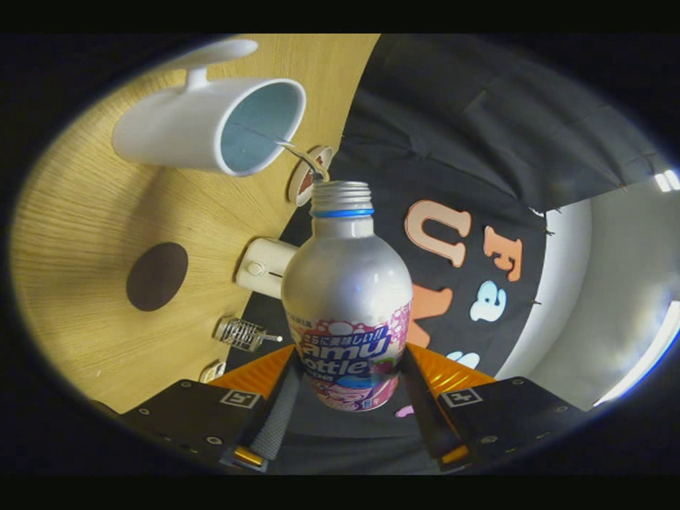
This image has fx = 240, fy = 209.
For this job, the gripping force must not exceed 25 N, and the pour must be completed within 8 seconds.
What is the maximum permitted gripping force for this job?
The maximum permitted gripping force is 25 N.
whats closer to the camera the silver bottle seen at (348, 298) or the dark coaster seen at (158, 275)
The silver bottle
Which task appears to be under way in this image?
Pouring a drink into a mug.
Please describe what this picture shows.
A gripper holds a silver bottle from which liquid is flowing towards a white mug on a wooden table, with colourful letters on a black backdrop behind.
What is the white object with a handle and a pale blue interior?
It is a mug.
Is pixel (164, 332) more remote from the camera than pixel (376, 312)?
Yes
